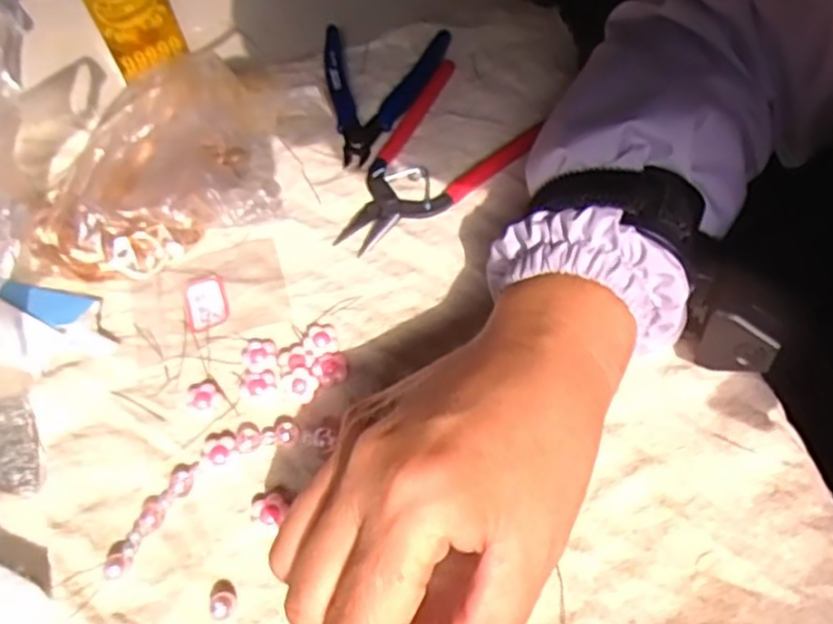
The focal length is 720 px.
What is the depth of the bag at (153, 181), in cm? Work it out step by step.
Opposite edges: (27, 239), (276, 118)
Physical size: about 13.7 cm
Size in pixels = sqrt((276 - 27)^2 + (239 - 118)^2) = 277 px
Depth = focal length * physical size / size in pixels = 720 * 13.7 / 277 = 35.6 cm
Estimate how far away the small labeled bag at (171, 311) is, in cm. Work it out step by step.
Opposite edges: (133, 322), (284, 279)
Physical size: about 7.5 cm
Size in pixels = sqrt((284 - 133)^2 + (322 - 279)^2) = 157 px
Depth = focal length * physical size / size in pixels = 720 * 7.5 / 157 = 34.4 cm
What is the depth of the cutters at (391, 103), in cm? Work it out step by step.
Opposite edges: (343, 40), (343, 163)
Physical size: about 7.2 cm
Size in pixels = 163 - 40 = 123 px
Depth = focal length * physical size / size in pixels = 720 * 7.2 / 123 = 42.1 cm
